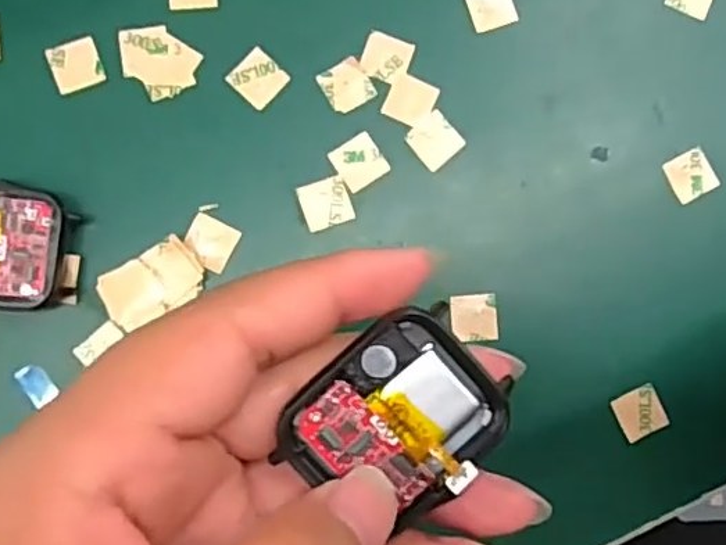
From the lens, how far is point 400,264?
16.8 centimetres

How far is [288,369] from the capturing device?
17.2 cm

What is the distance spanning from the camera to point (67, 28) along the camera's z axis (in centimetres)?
26.7

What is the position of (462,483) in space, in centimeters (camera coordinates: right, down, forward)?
(2.2, 4.5, 16.6)

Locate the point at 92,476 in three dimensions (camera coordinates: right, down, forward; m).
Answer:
(-0.044, 0.034, 0.137)

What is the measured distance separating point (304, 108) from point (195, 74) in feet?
0.12

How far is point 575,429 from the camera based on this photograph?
25.5cm

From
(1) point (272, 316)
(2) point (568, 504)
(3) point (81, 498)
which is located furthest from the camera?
(2) point (568, 504)

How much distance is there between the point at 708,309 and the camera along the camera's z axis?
9.96 inches

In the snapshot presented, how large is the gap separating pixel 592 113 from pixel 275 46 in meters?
0.11

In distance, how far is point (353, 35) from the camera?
0.862ft

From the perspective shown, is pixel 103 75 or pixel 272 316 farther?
pixel 103 75

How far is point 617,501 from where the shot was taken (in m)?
0.25

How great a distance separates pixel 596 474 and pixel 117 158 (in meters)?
0.19

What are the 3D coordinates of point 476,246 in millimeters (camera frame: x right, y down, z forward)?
(39, -9, 261)

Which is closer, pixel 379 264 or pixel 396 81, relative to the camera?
pixel 379 264

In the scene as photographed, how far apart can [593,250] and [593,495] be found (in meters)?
0.08

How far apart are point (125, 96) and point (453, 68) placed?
10.7cm

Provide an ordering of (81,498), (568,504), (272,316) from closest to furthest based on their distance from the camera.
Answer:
(81,498), (272,316), (568,504)

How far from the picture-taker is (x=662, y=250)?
0.841 ft

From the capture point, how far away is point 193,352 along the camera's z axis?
0.15 metres

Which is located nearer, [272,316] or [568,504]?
[272,316]
